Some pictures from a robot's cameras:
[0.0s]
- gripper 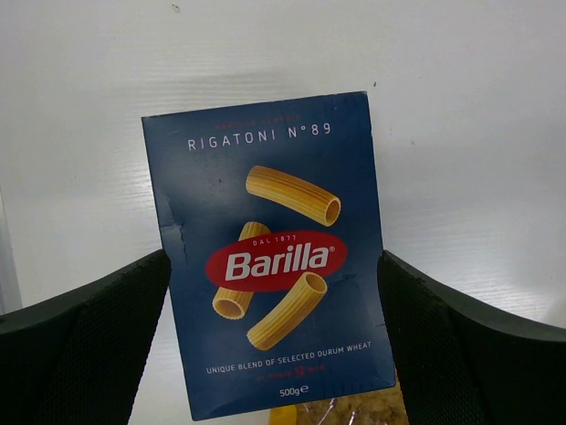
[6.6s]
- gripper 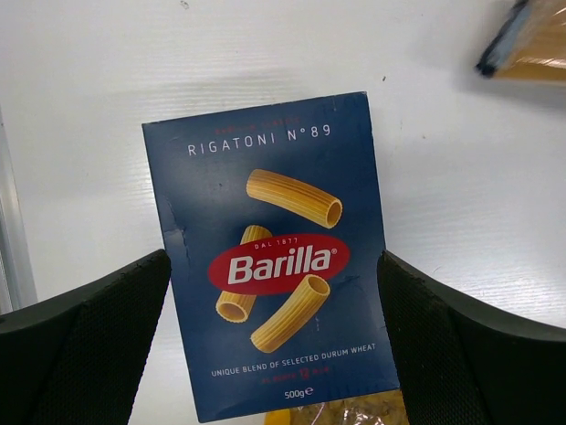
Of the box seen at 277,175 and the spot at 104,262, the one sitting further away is the spot at 104,262.
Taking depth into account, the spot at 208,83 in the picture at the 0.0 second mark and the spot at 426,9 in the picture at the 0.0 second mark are 18.8 centimeters apart.
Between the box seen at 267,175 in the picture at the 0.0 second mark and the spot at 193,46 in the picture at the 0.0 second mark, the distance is 14.1 centimeters.
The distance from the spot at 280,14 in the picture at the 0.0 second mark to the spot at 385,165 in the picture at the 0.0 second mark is 14.8 centimeters.
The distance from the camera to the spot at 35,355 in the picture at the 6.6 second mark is 7.2 centimeters.
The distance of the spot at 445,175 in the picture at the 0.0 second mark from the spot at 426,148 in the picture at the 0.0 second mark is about 2.8 centimeters.
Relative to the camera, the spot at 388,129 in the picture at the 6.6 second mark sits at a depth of 29.5 centimeters.
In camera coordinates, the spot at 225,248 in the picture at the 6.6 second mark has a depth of 21.9 centimeters.
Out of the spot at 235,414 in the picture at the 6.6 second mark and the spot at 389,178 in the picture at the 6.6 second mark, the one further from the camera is the spot at 389,178 in the picture at the 6.6 second mark.
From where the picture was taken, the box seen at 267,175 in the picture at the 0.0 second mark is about 21.6 centimeters away.
